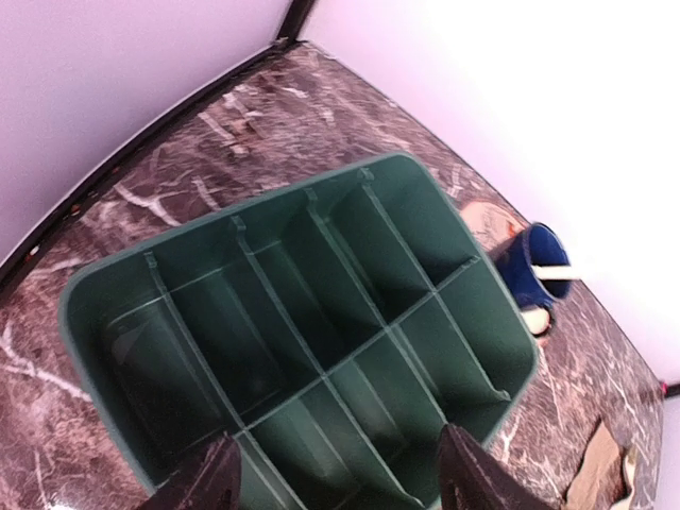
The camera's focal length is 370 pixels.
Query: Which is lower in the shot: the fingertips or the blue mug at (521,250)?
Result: the fingertips
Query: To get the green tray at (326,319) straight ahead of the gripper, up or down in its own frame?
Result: down
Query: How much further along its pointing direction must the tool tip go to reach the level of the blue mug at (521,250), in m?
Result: 0.240
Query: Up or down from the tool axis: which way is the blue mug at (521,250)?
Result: down
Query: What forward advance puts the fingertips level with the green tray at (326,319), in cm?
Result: 19.6
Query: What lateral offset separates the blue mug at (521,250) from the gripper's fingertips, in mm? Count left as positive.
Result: -186
